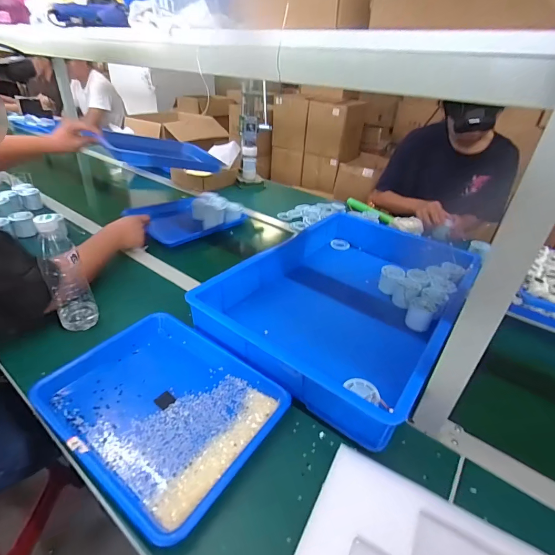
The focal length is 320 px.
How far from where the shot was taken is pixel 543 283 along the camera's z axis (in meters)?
0.72

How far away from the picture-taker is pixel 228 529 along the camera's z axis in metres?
0.38

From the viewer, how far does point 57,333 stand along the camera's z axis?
2.039ft

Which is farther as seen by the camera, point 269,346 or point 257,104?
point 257,104

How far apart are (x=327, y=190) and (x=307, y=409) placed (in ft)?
8.45

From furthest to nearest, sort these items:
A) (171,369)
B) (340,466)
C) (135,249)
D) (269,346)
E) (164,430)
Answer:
1. (135,249)
2. (269,346)
3. (171,369)
4. (164,430)
5. (340,466)

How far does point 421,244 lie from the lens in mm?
866

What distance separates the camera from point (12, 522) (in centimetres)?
96.5

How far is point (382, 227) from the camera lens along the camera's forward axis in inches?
37.45

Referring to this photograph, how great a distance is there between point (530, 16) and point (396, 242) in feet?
2.06

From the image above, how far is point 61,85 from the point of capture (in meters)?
1.54

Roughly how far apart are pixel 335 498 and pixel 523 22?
0.55 meters

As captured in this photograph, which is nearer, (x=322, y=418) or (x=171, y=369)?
(x=322, y=418)

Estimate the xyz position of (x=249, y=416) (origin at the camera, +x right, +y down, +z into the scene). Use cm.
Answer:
(-4.2, 21.3, 49.7)

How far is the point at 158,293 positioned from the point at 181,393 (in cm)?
29.2

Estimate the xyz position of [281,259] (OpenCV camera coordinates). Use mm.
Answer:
(10, -45, 810)

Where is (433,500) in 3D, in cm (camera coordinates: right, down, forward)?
(18.7, 26.6, 38.8)

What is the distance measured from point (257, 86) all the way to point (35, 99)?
172.6cm

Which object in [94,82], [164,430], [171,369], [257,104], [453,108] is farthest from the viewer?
[94,82]

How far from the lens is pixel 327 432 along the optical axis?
1.588 ft

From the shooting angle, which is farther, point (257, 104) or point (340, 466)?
point (257, 104)

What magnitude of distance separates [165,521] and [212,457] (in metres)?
0.09

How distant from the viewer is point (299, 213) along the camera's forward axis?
3.804 ft
